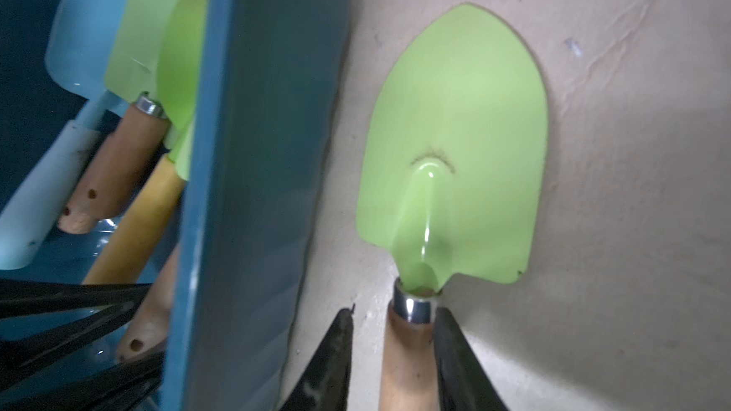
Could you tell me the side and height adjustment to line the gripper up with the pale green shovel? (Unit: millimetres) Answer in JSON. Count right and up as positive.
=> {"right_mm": 21, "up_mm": 48}
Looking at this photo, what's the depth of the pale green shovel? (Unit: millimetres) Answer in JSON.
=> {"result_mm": 104}
